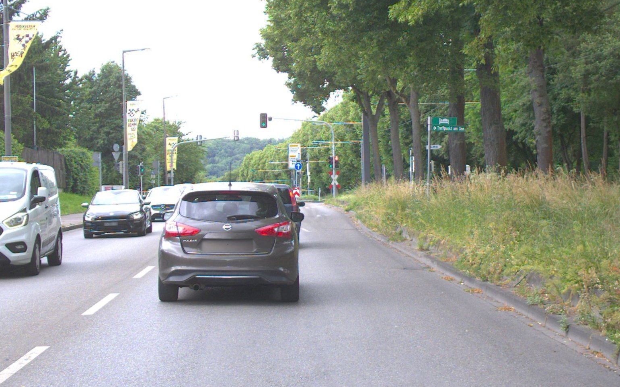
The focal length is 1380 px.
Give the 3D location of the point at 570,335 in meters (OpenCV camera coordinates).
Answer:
(2.62, 1.43, 13.93)

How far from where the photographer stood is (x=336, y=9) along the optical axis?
3515cm

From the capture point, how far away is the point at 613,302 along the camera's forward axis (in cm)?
1284

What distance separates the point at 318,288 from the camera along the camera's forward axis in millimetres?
19816

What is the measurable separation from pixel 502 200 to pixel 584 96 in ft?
167

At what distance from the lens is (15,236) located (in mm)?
23161

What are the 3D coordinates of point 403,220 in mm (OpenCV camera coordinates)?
(2502, 706, 36975)

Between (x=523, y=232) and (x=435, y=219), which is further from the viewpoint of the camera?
(x=435, y=219)

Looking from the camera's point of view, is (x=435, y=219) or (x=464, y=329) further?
(x=435, y=219)

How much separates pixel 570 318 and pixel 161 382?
18.4 ft

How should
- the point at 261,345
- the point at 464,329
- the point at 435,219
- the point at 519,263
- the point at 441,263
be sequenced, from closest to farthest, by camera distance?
the point at 261,345 → the point at 464,329 → the point at 519,263 → the point at 441,263 → the point at 435,219

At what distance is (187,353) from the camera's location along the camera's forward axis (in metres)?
12.3

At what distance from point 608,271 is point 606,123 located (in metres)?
63.9

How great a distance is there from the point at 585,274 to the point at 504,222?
8.33m

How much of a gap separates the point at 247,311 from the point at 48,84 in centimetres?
6371

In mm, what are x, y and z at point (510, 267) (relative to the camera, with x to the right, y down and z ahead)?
(2827, 1035, 19522)

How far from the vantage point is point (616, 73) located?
67086 millimetres

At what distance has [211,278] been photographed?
1633cm

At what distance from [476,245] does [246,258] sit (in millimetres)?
8494

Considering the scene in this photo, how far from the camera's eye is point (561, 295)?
50.9ft

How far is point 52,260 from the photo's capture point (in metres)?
23.8

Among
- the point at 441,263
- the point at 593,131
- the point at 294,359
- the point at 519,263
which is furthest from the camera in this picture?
the point at 593,131
